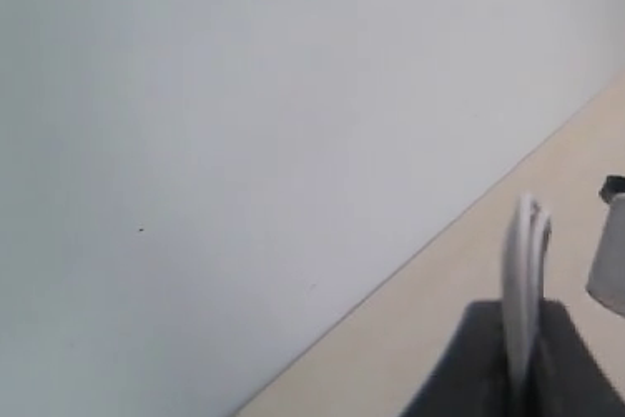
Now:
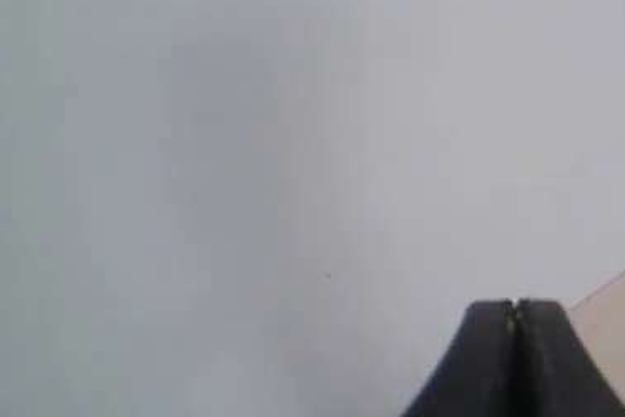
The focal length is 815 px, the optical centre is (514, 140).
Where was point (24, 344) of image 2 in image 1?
out of view
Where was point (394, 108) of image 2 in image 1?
[198, 11]
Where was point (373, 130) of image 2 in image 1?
[172, 40]
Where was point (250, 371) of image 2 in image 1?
[44, 351]
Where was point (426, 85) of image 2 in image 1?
out of view
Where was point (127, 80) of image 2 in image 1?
out of view
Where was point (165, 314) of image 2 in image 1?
out of view
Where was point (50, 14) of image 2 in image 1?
out of view
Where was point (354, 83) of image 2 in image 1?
out of view
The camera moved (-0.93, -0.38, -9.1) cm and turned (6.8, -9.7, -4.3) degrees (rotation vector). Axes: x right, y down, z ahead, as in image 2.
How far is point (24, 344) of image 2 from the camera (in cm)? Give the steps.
Match in image 1: out of view, so can't triangulate
Depth: about 48.9 cm
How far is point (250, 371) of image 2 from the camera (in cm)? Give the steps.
Match in image 1: (44, 351)
Lens distortion: too large to triangulate
Depth: about 59.2 cm
